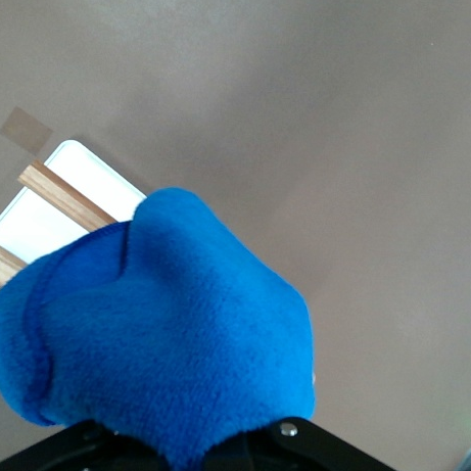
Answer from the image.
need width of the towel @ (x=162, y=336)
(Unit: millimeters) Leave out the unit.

92

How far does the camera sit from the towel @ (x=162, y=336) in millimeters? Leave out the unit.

105

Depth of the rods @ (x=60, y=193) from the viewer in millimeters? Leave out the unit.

207

